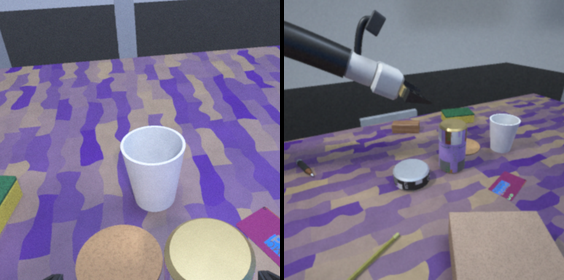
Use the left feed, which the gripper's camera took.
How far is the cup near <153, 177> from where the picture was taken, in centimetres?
36.3cm

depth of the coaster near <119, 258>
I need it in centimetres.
35.6cm

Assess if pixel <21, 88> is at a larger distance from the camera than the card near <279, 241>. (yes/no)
yes

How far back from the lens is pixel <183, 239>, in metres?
0.233m

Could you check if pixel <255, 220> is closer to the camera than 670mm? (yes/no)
yes

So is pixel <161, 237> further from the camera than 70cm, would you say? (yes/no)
no

